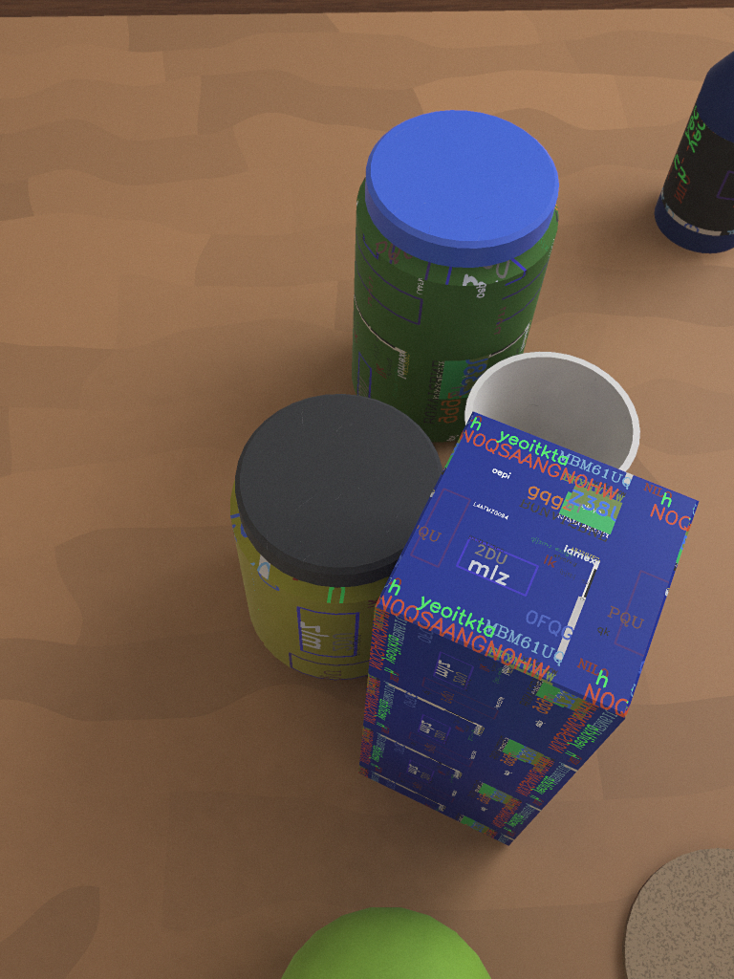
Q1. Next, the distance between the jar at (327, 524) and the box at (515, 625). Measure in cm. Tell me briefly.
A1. About 11.4 cm, straight-line.

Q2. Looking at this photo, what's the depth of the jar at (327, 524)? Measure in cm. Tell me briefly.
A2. Roughly 35.4 cm from the viewpoint.

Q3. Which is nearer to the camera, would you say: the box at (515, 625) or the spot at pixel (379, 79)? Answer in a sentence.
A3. The box at (515, 625) is closer.

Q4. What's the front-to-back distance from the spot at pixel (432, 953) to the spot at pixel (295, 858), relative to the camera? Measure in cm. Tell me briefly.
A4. Close to 7.8 cm.

